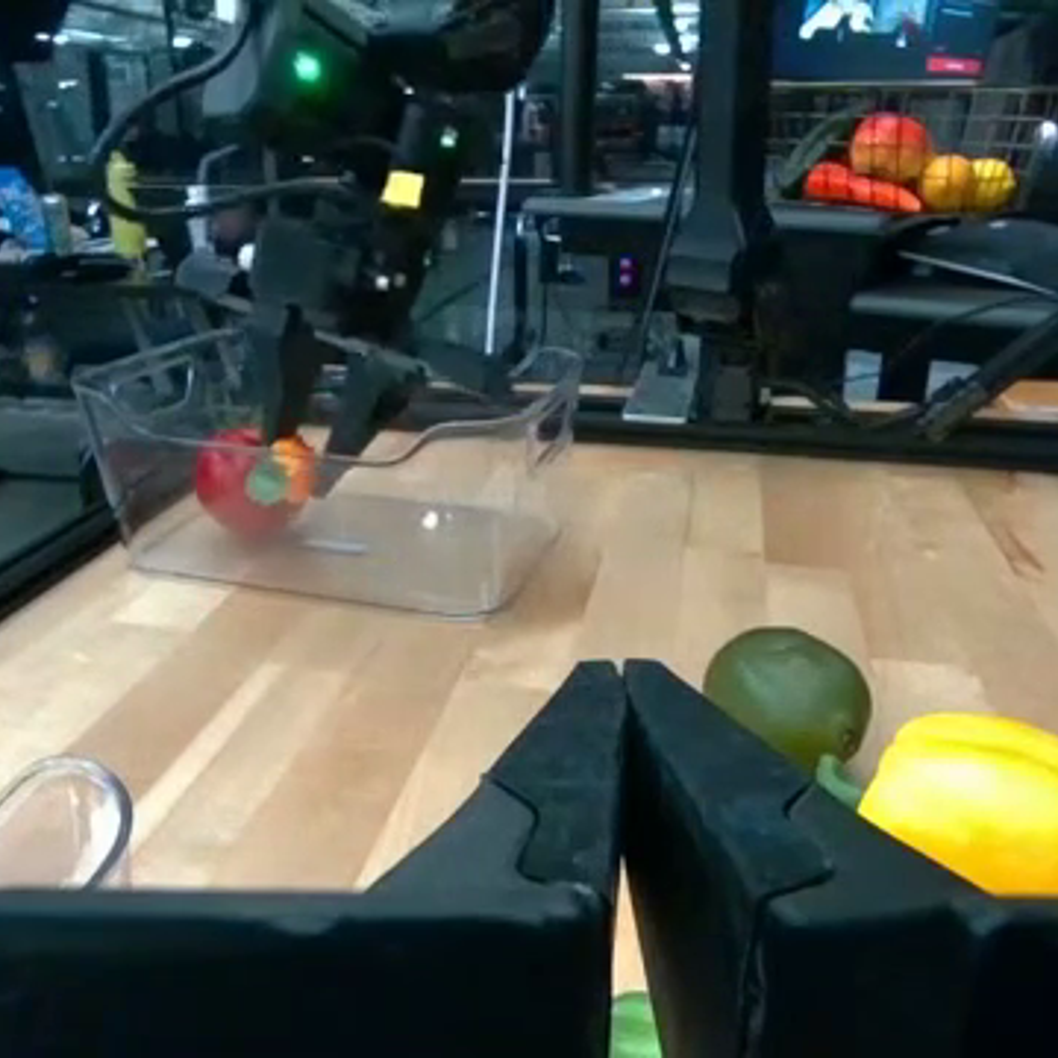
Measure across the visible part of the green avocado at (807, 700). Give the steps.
Real size ≈ 6.2 cm
Endpoints: (730, 644), (858, 737)
Apparent size = √((858 - 730)² + (737 - 644)²) = 158 px
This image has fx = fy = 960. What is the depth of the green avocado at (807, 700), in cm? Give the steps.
Depth = focal length × real size / apparent size = 960 × 6.2 / 158 = 37.7 cm
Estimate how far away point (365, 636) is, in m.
0.47
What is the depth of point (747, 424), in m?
0.75
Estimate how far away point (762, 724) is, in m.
0.36
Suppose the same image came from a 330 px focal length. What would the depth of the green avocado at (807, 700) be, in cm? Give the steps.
Depth = focal length × real size / apparent size = 330 × 6.2 / 158 = 12.9 cm
